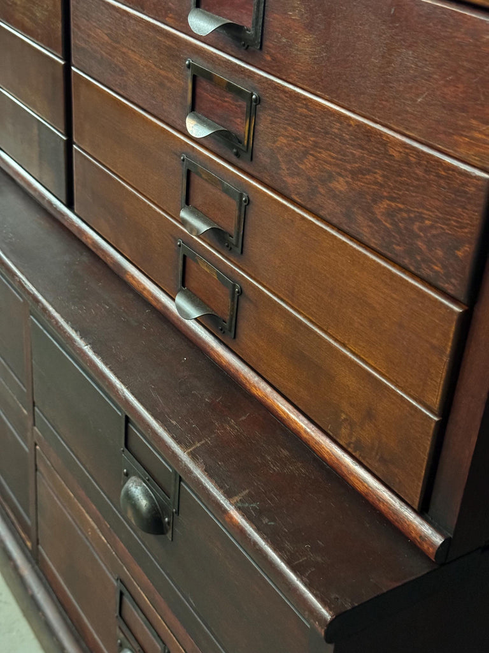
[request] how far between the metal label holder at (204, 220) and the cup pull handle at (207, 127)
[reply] 0.082 metres
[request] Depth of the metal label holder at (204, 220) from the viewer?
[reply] 1.018 metres
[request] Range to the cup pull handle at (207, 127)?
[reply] 0.973 metres
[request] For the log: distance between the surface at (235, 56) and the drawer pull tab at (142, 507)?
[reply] 0.373 metres
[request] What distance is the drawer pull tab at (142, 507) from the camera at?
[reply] 1.036 metres
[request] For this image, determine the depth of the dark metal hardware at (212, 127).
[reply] 0.970 metres
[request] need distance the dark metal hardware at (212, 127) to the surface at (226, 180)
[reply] 0.045 metres
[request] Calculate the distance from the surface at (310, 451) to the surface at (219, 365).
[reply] 0.129 metres
